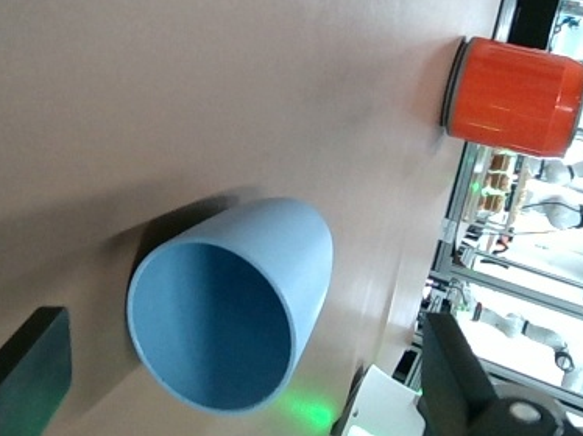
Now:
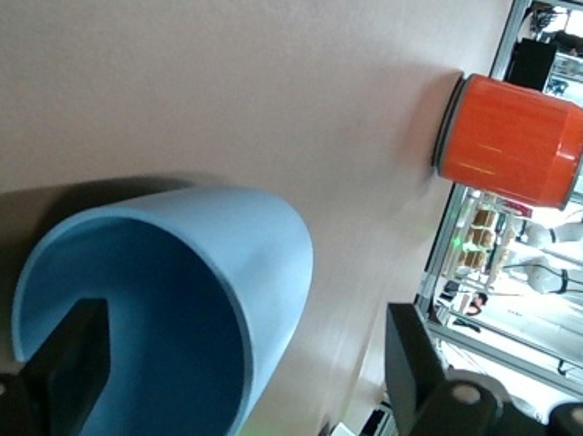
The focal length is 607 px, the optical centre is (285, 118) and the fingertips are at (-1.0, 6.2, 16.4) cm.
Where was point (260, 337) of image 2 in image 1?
[299, 314]
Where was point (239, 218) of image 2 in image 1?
[275, 228]
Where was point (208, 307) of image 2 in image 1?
[257, 291]
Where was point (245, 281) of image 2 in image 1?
[284, 276]
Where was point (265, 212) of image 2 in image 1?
[294, 218]
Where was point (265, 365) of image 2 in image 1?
[305, 330]
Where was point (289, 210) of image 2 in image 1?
[312, 213]
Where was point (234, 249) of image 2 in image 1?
[276, 257]
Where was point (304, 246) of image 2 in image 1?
[326, 240]
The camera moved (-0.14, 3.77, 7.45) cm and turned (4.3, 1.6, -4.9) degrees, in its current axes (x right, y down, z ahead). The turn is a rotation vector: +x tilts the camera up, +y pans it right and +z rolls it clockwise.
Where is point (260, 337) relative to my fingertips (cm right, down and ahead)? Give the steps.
Same point in image 1: (299, 314)
Lens distortion: small
Without the rotation = (299, 314) rotated by (-4.3, -1.6, 4.9) degrees = (263, 365)
Parallax in y = 365 - 337 = 28 px
Pixels from centre = 365 - 118 = 247 px
Depth = (focal length × move down - pixels from centre × move ahead) / parallax = (607 × 3.77 - 247 × 7.45) / 28 = (2288.39 - 1840.15) / 28 = 448.24 / 28 = 16.0 cm
Right of the camera = (x - centre x) × depth / focal length = (260 - 285) × 16.0 / 607 = -0.7 cm
Down from the camera = (y - centre y) × depth / focal length = (337 - 118) × 16.0 / 607 = 5.8 cm
From the fingertips = (right, down, depth) - fingertips = (-0.7, 5.8, 16.0) - (-1.0, 6.2, 16.4) = (0.3, -0.4, -0.4) cm
Between the fingers? yes
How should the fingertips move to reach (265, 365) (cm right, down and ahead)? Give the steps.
Same point in image 1: (305, 330)
Lens distortion: small
Without the rotation = (305, 330) rotated by (-4.3, -1.6, 4.9) degrees = (268, 383)
Parallax in y = 383 - 365 = 18 px
Pixels from centre = 383 - 118 = 265 px
Depth = (focal length × move down - pixels from centre × move ahead) / parallax = (607 × 3.77 - 265 × 7.45) / 18 = (2288.39 - 1974.25) / 18 = 314.14 / 18 = 17.5 cm
Right of the camera = (x - centre x) × depth / focal length = (265 - 285) × 17.5 / 607 = -0.6 cm
Down from the camera = (y - centre y) × depth / focal length = (365 - 118) × 17.5 / 607 = 7.1 cm
From the fingertips = (right, down, depth) - fingertips = (-0.6, 7.1, 17.5) - (-1.0, 6.2, 16.4) = (0.4, 0.9, 1.1) cm
Between the fingers? maybe
